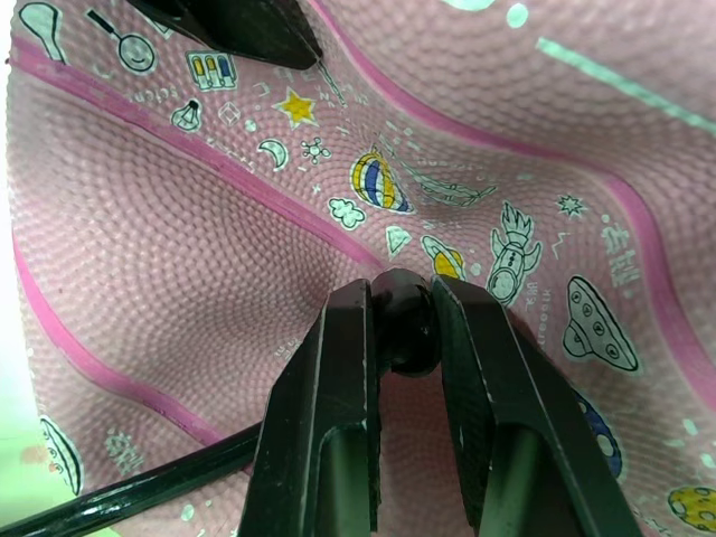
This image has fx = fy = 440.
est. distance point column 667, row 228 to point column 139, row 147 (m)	0.095
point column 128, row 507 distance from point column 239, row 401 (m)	0.029
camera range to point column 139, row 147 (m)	0.089
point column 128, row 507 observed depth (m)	0.086
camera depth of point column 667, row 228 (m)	0.064
